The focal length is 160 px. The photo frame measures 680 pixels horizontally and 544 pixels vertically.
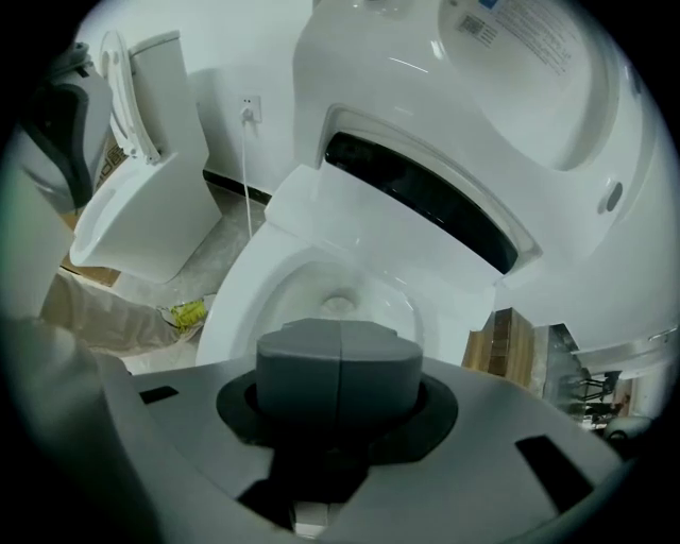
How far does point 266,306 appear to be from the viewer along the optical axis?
24.6cm

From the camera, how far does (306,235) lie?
0.224 metres

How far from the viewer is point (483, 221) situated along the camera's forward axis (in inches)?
6.08

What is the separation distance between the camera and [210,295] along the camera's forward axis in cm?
48.7

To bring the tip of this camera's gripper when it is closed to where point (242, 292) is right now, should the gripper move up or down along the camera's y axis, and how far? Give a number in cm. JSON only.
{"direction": "up", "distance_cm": 2.2}

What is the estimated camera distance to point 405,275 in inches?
8.61

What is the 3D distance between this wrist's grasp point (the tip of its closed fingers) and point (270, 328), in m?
0.218

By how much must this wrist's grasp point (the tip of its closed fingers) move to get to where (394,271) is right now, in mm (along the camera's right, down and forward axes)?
(84, -50, 113)

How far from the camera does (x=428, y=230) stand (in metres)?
0.173

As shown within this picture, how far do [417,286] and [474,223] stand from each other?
0.114 m

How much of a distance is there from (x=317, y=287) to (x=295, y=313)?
0.247 ft

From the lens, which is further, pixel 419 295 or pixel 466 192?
pixel 419 295

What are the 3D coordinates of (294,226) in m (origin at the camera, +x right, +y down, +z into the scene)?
(-0.065, -0.061, 0.222)

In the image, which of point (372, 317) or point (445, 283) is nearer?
point (445, 283)

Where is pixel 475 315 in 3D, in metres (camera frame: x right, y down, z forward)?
(0.235, 0.079, 0.225)

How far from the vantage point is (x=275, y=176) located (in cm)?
52.7

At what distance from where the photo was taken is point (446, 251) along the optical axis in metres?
0.182

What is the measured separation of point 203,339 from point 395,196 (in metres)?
0.292

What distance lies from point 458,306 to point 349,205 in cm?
23.5

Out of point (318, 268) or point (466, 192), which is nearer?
point (466, 192)

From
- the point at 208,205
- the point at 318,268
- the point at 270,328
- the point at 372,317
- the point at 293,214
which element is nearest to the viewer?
the point at 293,214

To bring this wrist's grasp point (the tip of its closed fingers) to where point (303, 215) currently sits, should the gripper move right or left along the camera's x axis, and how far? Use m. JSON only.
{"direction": "left", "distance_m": 0.044}

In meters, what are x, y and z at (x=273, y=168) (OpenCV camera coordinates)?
(-0.236, -0.359, 0.493)

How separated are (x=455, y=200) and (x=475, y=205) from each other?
3.0 centimetres

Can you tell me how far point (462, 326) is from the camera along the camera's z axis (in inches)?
9.35

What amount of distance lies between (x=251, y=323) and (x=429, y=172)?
29.0cm

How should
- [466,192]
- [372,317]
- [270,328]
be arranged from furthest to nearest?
[372,317]
[270,328]
[466,192]
